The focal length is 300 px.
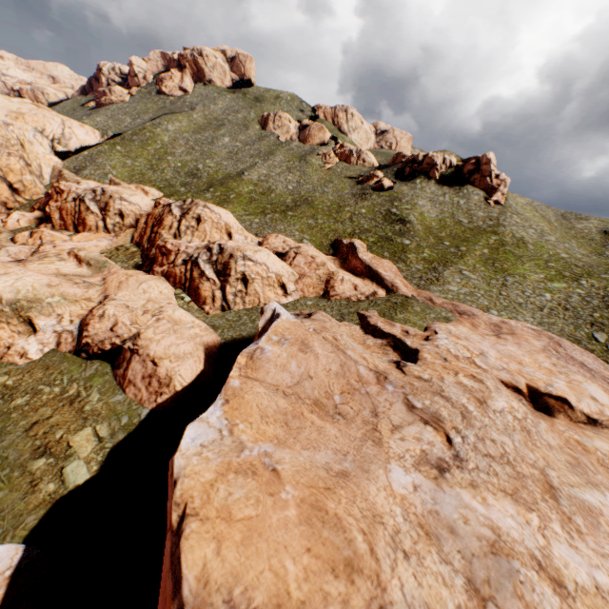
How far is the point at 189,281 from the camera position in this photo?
36.9 m

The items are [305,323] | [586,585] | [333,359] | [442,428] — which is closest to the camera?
[586,585]

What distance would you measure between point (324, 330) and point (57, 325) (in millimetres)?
26718

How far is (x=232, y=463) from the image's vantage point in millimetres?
13625

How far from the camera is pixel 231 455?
14117mm

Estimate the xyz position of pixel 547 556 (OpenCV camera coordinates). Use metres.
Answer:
(9.93, 10.28, 12.44)

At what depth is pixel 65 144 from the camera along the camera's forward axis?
7331cm

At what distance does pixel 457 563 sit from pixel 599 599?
5.74 metres

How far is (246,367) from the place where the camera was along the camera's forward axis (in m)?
20.7

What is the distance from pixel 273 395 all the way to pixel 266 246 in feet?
101

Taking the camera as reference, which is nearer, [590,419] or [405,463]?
[405,463]

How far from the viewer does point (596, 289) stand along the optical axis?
130ft

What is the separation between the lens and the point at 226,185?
6944 cm

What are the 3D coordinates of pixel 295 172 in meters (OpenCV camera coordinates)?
(-2.30, -33.54, 77.50)

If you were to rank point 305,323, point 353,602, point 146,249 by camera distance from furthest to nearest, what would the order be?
point 146,249 > point 305,323 > point 353,602

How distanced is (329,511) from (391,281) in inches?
1229

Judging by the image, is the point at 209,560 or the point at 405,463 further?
the point at 405,463

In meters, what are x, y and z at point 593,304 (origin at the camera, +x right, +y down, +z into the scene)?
(35.00, -0.06, 36.91)

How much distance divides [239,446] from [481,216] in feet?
202

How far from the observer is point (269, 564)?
971 cm

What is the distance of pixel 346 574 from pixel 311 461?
4.90m

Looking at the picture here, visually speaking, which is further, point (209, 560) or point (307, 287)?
point (307, 287)

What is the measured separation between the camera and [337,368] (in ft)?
70.2
